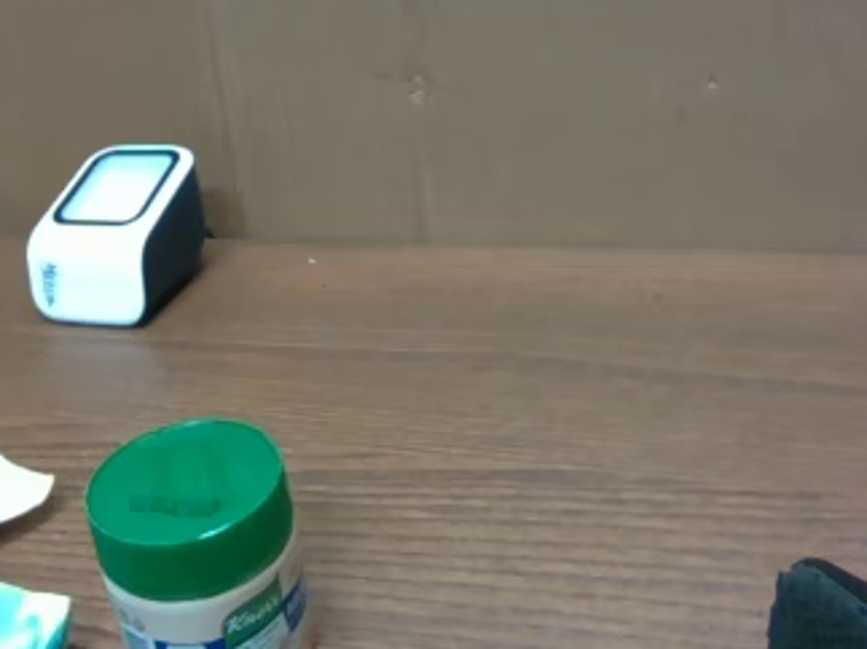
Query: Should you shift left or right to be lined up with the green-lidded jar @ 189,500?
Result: Left.
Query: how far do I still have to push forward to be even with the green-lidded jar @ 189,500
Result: ~15.4cm.
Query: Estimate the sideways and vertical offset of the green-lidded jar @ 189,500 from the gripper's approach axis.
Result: Left by 5.5cm, down by 10.9cm.
